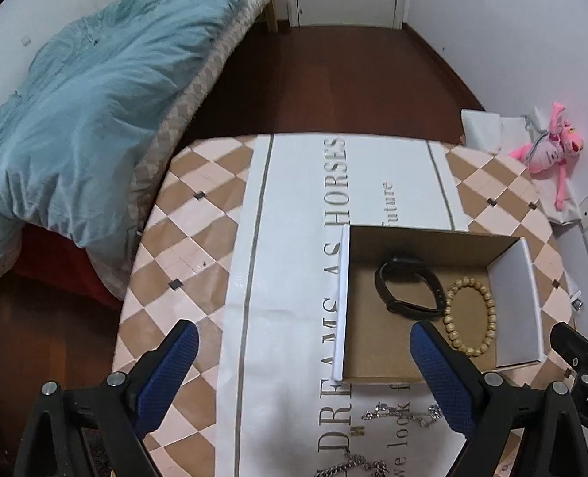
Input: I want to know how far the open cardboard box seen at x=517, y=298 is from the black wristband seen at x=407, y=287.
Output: 4.6 inches
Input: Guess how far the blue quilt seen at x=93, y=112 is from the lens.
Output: 10.3 inches
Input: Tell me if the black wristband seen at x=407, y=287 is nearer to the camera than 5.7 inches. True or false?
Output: false
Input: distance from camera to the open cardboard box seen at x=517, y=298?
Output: 7.3 inches
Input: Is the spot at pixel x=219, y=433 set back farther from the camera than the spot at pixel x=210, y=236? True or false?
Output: false
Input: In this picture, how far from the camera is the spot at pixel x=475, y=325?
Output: 8.7 inches
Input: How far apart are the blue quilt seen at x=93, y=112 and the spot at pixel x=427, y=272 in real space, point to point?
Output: 17.6 inches
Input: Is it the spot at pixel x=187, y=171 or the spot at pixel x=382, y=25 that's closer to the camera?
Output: the spot at pixel x=187, y=171
